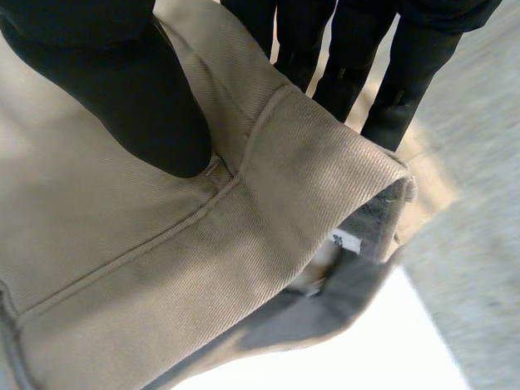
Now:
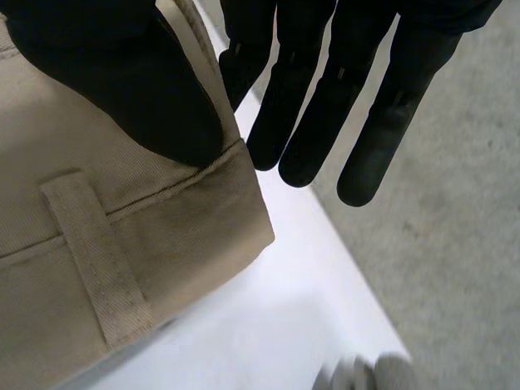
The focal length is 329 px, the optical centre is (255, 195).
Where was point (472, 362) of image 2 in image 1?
out of view
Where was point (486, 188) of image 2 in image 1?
out of view
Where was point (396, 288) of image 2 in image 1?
[481, 363]
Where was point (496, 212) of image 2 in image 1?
out of view
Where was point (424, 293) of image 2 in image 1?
[513, 372]
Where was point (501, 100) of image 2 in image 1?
out of view
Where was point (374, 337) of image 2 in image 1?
out of view
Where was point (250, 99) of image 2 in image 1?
hidden
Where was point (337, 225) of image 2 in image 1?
[420, 293]
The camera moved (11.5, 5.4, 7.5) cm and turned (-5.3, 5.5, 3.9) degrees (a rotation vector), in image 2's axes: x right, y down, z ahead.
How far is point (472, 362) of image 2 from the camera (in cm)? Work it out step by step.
Same point in image 1: out of view, so can't triangulate
Depth ≈ 50.5 cm
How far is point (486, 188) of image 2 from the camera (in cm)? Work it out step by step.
Same point in image 1: out of view, so can't triangulate
Depth ≈ 47.2 cm
